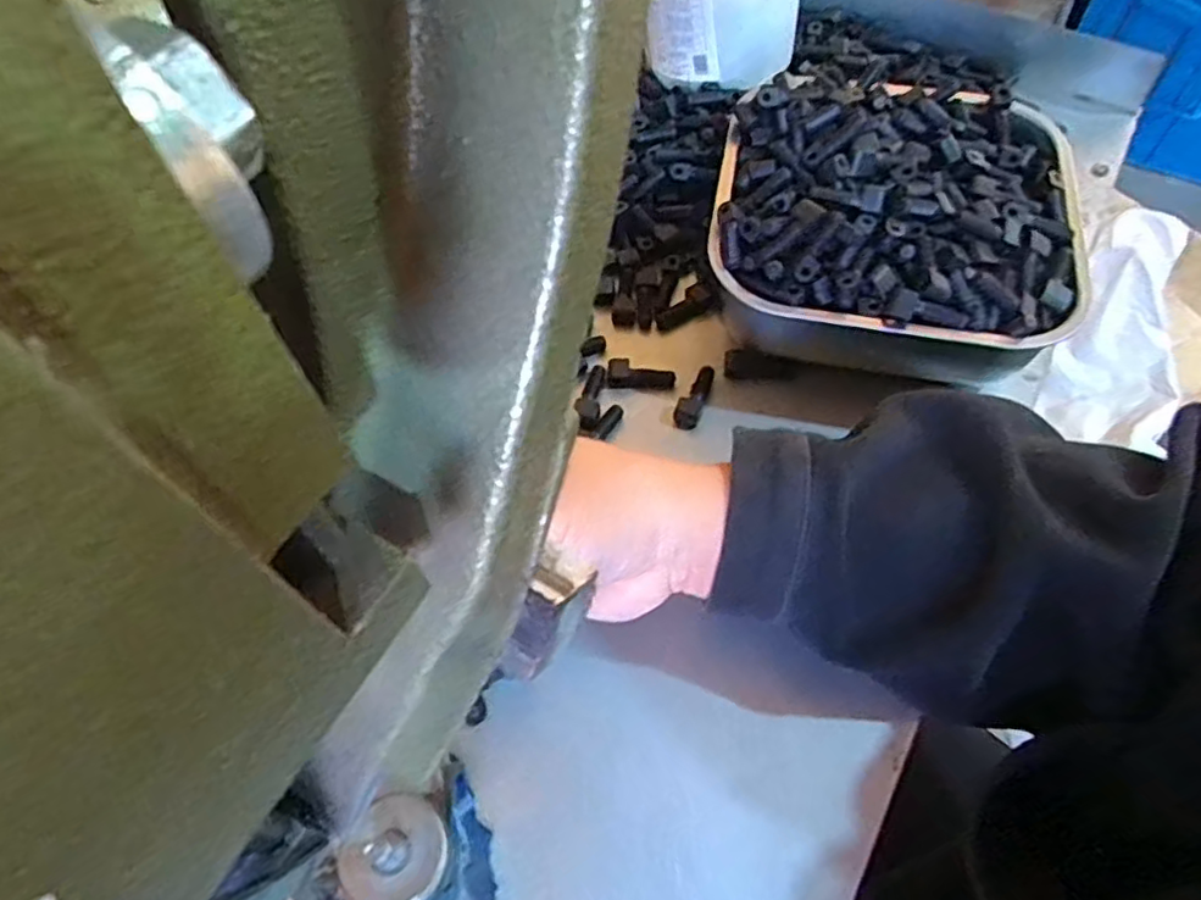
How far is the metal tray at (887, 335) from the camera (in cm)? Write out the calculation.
Edge pixels: (704, 247), (1085, 247)
True size ~ 20.2 cm
Apparent size = 1085 - 704 = 381 px
Focal length ~ 770 px
Distance = focal length * true size / apparent size = 770 * 20.2 / 381 = 40.8 cm
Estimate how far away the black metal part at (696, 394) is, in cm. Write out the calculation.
Edge pixels: (709, 365), (680, 430)
True size ~ 3.7 cm
Apparent size = sqrt((709 - 680)**2 + (430 - 365)**2) = 71 px
Distance = focal length * true size / apparent size = 770 * 3.7 / 71 = 40.1 cm
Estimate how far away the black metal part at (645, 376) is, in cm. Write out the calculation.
Edge pixels: (607, 373), (676, 377)
True size ~ 3.7 cm
Apparent size = sqrt((676 - 607)**2 + (377 - 373)**2) = 69 px
Distance = focal length * true size / apparent size = 770 * 3.7 / 69 = 41.3 cm
